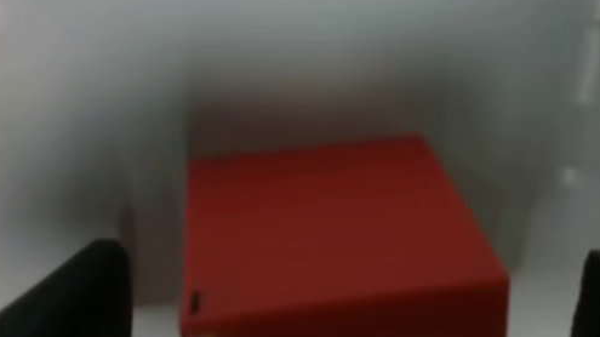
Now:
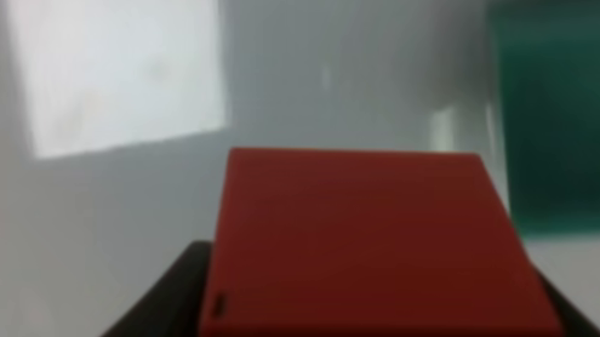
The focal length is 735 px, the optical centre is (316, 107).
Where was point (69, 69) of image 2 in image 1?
out of view
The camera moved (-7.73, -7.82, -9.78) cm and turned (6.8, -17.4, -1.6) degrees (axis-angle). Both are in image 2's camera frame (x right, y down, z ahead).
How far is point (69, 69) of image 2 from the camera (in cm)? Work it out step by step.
Same point in image 1: out of view, so can't triangulate
Depth by eye: about 23.7 cm
